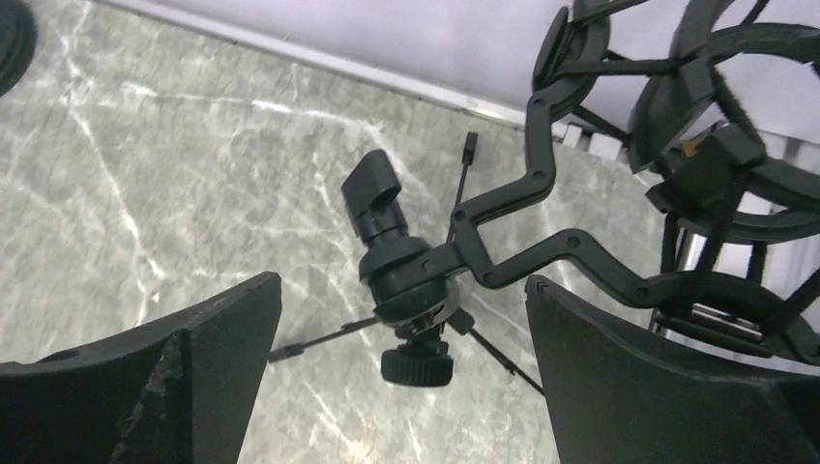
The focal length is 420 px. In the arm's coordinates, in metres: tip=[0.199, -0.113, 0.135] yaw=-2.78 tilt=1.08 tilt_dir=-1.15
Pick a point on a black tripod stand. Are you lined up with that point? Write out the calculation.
Black tripod stand: at (459, 321)
Spot straight below the gripper: (413, 289)
Gap right in the image ≈ 0.018 m
Gap up in the image ≈ -0.014 m
Image right, in the arm's axes = (cos(yaw), sin(yaw)) = (cos(-2.78), sin(-2.78)) = (-0.935, -0.354)
Image up, in the arm's axes = (-sin(yaw), cos(yaw)) = (0.354, -0.935)
Move = gap right · image right + gap up · image up = 0.018 · (-0.935, -0.354) + (-0.014) · (0.354, -0.935) = (-0.022, 0.007) m
New position = tip + move = (0.199, -0.113) + (-0.022, 0.007) = (0.177, -0.106) m
Length of the move = √((-0.022)² + 0.007²) = 0.023 m
Lined up (within 0.02 m)? 0.023 ≥ 0.02, so no
